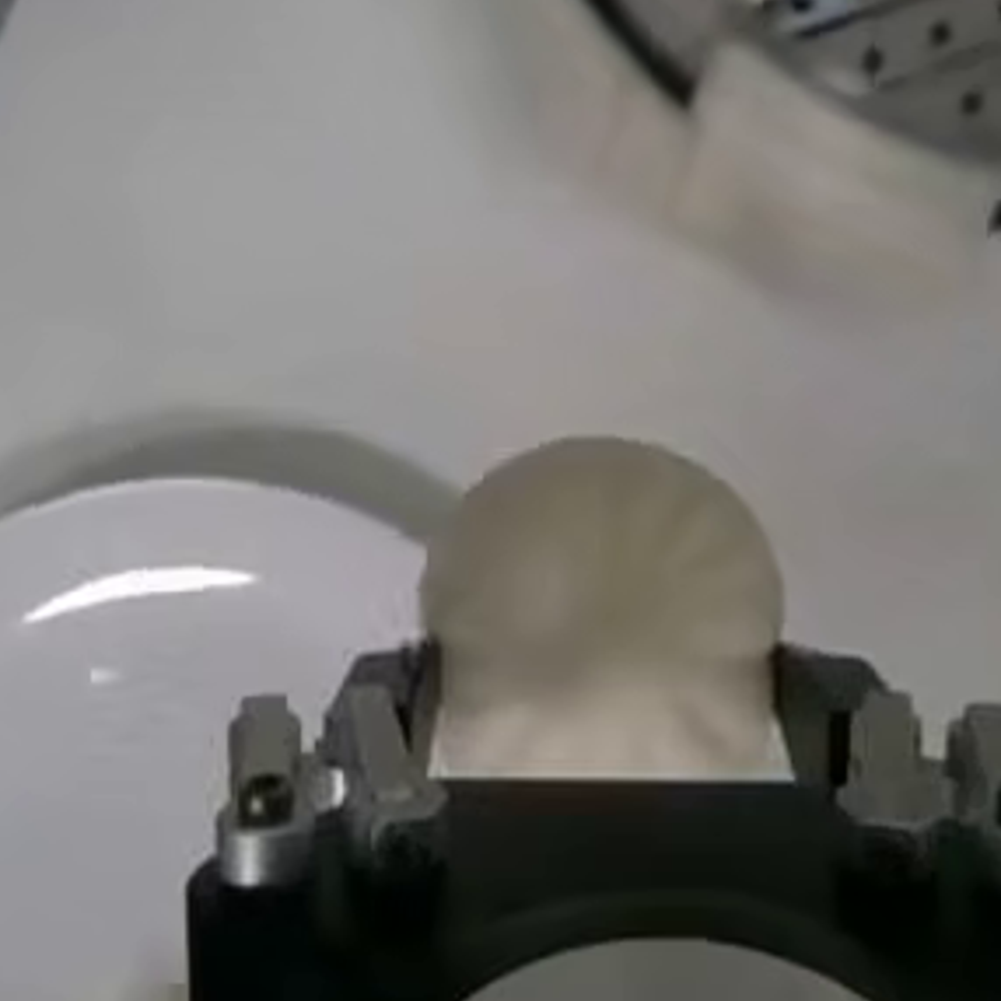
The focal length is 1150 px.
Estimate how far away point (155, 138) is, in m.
0.458
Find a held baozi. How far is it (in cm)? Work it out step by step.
Location: (600, 603)
Edge pixels: (421, 609), (782, 609)
Size in pixels = 782 − 421 = 361 px
Real size ≈ 7.4 cm
Distance from the camera = focal length × real size / size in pixels = 1150 × 7.4 / 361 = 23.6 cm
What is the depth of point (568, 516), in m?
0.234
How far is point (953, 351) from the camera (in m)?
0.515
